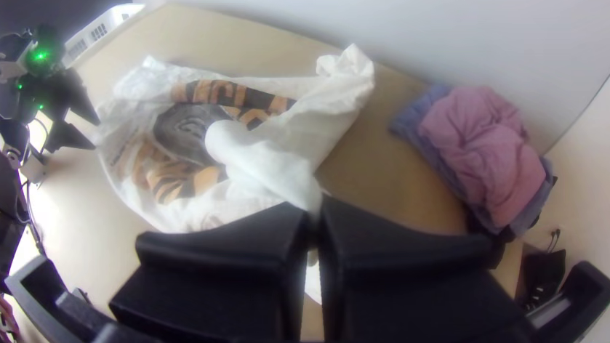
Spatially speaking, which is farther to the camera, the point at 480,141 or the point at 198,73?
the point at 198,73

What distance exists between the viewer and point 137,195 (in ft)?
0.977

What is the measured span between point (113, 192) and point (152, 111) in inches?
6.30

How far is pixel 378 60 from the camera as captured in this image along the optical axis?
2.257 ft

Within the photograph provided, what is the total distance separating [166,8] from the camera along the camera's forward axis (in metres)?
0.646

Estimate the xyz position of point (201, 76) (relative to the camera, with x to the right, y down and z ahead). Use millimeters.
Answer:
(-197, -172, 418)

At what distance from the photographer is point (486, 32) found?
0.438m

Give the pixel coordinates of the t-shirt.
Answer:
(272, 160)

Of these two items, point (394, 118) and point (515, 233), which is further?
point (394, 118)

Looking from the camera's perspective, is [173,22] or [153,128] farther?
[173,22]

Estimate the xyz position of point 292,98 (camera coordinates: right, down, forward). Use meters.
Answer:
(-0.021, -0.120, 0.398)

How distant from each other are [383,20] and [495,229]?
59.5cm

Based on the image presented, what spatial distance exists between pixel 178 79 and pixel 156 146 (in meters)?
0.151

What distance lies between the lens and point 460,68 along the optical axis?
0.560 m

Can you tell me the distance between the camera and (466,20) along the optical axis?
44.7 cm

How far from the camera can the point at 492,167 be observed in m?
0.272

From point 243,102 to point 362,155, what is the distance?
21.4cm

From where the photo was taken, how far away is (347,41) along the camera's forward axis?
69.2 centimetres
